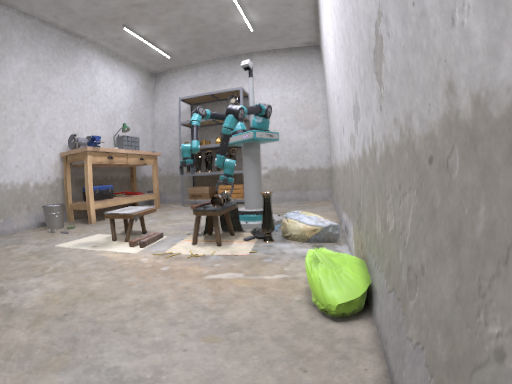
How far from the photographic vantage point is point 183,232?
82.25 inches

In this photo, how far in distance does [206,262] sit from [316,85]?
347.2 centimetres

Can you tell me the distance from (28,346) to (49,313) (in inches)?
8.87

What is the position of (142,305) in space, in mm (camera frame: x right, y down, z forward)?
(-419, 419, 822)

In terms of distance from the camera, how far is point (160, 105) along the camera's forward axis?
452.5cm

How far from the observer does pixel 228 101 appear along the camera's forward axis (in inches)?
153.38

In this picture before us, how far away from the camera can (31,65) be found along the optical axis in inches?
76.72

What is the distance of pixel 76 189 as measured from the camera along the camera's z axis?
2.845m

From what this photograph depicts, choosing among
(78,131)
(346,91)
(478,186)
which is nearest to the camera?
(478,186)

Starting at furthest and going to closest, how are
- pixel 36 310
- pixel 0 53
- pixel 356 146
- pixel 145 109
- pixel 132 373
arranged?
pixel 145 109 → pixel 0 53 → pixel 356 146 → pixel 36 310 → pixel 132 373

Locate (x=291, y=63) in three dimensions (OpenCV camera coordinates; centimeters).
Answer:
(58.8, -213.0, 387.4)

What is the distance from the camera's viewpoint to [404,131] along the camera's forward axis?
43.6 centimetres

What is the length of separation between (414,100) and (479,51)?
213 millimetres

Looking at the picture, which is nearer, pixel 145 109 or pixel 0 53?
pixel 0 53

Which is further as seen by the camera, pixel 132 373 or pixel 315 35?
pixel 315 35

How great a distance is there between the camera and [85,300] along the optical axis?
2.636 ft

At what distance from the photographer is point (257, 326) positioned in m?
0.707

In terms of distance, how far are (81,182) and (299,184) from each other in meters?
3.235

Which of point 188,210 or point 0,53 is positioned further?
point 188,210

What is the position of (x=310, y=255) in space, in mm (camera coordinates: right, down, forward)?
(214, 249, 974)

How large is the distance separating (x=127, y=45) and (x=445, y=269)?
4407 millimetres

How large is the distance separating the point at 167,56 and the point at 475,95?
450.7cm

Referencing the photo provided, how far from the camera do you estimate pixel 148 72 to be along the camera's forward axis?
4303mm
